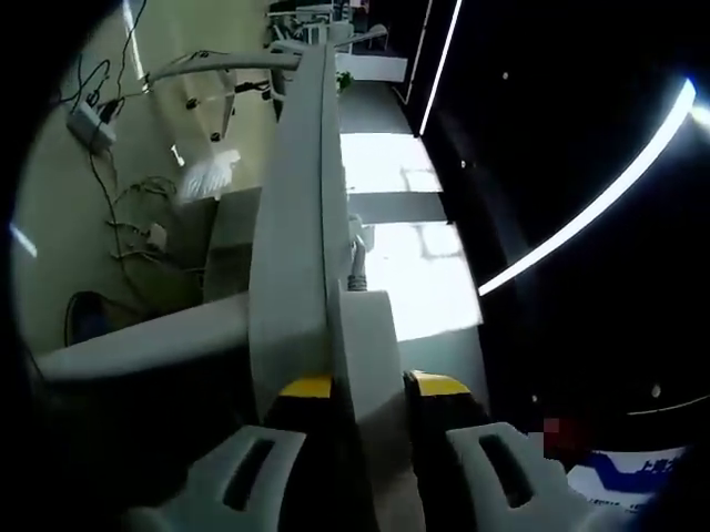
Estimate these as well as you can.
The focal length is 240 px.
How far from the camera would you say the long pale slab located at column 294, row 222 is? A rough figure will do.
21 centimeters
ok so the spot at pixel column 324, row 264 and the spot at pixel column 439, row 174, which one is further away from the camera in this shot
the spot at pixel column 439, row 174
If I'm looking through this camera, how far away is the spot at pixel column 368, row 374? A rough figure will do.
10 centimeters
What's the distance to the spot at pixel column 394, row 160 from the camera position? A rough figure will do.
417 centimeters
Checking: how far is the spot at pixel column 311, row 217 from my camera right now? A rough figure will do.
21 centimeters
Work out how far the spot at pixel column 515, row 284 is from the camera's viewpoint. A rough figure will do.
250 centimeters
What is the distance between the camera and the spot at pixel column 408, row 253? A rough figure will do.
342 centimeters
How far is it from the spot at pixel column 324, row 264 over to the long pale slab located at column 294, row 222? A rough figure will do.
5 centimeters
